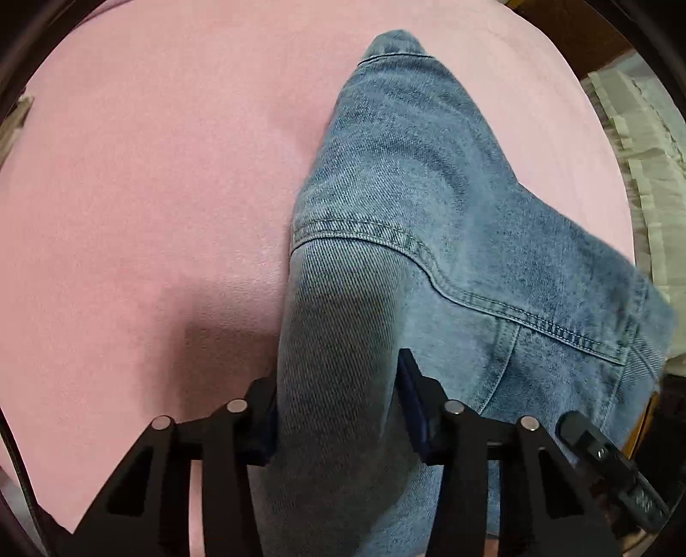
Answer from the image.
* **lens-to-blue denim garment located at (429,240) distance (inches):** 4.3
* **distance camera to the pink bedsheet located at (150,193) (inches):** 4.2
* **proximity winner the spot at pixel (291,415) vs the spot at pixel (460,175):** spot at pixel (291,415)
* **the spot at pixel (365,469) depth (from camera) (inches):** 3.1
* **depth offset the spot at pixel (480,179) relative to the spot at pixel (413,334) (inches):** 1.0
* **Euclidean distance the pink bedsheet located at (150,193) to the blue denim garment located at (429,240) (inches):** 5.6
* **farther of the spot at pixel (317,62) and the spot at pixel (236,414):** spot at pixel (317,62)
